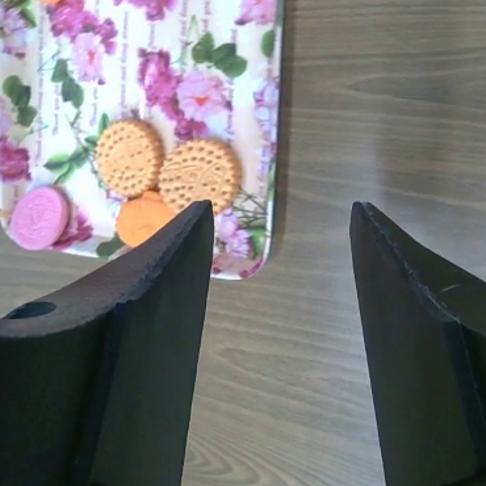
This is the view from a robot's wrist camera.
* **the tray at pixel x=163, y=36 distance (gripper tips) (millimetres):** 209
